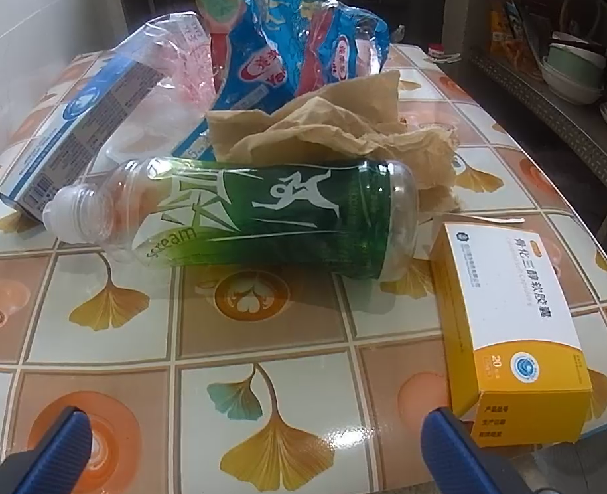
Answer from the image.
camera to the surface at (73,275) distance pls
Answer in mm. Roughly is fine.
254

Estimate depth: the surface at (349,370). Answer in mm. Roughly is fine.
212

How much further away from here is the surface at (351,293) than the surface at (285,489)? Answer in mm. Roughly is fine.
82

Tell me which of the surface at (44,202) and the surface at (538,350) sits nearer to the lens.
surface at (538,350)

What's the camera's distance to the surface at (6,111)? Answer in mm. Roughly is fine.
447

